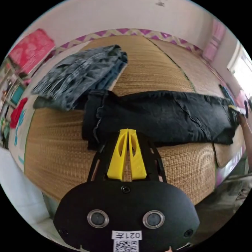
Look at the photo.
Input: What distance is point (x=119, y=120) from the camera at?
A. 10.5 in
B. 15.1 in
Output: A.
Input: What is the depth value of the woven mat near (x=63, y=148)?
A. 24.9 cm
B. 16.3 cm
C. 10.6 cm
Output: A.
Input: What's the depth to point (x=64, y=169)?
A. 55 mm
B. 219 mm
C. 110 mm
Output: B.
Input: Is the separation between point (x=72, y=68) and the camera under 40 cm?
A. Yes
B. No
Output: A.
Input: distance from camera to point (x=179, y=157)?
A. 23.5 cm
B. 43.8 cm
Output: A.
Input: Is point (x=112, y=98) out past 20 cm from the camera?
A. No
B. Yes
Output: B.
